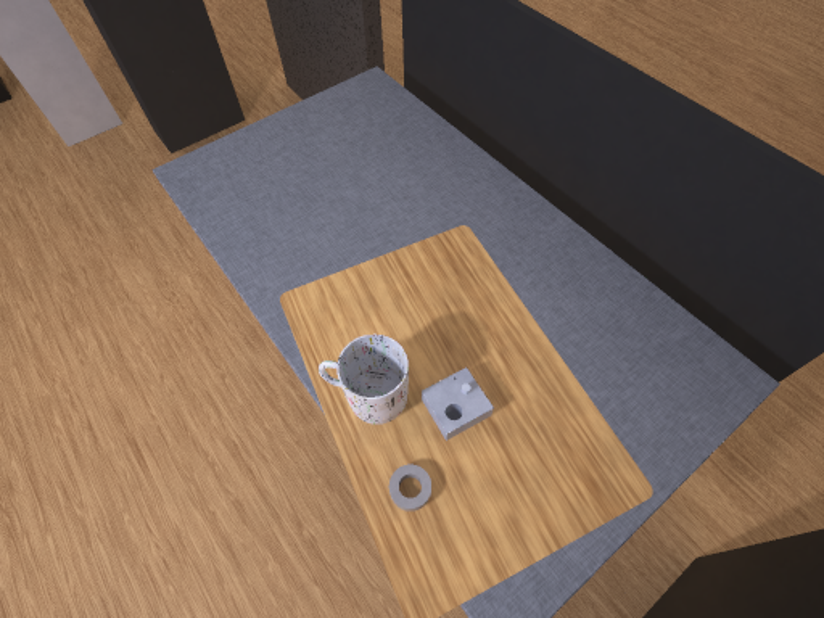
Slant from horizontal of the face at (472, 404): 0 degrees
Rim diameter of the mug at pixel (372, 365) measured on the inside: 9 centimetres
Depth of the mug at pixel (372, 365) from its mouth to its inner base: 10 centimetres
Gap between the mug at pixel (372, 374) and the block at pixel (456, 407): 2 centimetres
